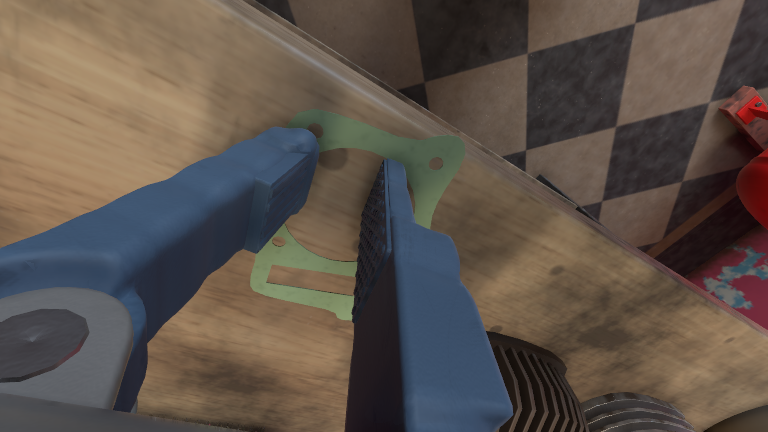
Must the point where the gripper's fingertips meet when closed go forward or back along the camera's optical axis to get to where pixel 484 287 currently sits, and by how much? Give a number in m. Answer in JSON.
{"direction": "forward", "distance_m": 0.045}

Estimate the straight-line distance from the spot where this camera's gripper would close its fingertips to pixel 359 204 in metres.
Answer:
0.01

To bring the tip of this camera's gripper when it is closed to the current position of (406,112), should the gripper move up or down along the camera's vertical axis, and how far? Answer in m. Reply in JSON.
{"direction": "up", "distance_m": 0.031}

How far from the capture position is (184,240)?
6.4 centimetres

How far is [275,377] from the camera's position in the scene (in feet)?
0.73

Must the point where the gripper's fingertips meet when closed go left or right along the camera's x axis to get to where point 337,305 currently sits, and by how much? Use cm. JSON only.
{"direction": "left", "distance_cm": 2.2}

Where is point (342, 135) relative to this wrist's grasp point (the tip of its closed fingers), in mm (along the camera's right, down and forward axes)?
(-11, -20, -15)

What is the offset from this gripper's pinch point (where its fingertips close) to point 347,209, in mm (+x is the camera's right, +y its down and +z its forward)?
(-12, 11, 6)

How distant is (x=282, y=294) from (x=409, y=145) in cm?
11.2

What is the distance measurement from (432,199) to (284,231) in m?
0.08

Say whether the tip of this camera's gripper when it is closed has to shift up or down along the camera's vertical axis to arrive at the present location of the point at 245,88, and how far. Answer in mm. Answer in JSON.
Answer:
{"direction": "up", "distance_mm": 35}

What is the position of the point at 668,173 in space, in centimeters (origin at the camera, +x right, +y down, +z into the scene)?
(115.6, -17.3, 123.8)

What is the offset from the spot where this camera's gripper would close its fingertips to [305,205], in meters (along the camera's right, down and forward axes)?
(-0.032, 0.009, 0.003)

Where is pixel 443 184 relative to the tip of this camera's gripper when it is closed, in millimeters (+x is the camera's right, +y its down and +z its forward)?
(35, -1, 2)

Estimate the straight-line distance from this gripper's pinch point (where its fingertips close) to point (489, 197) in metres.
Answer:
0.06

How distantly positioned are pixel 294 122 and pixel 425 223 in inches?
3.11

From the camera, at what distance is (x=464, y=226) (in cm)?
16.2

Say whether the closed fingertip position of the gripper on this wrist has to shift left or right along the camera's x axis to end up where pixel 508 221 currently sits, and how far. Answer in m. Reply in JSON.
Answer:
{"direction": "right", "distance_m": 0.073}

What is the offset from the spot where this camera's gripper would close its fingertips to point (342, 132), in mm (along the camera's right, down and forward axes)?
(-11, -21, -16)

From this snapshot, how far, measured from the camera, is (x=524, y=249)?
0.573 ft
